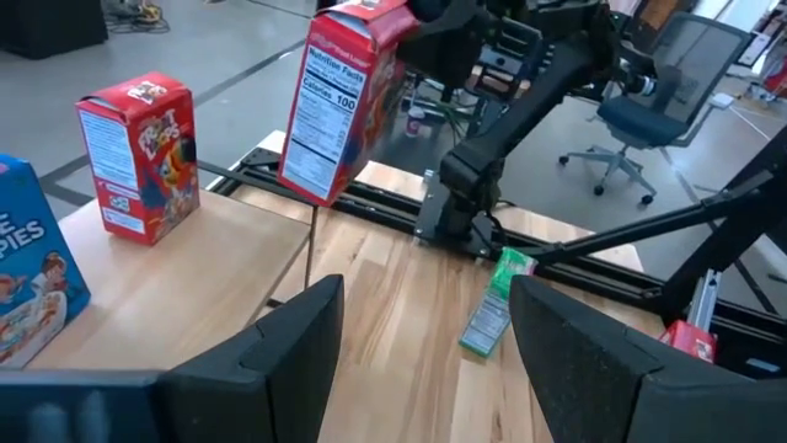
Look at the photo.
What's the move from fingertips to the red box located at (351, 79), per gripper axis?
Approximately 3.6 cm left, 5.6 cm up and 13.8 cm forward.

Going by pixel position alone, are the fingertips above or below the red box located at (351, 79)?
The fingertips appear below the red box located at (351, 79) in the image.

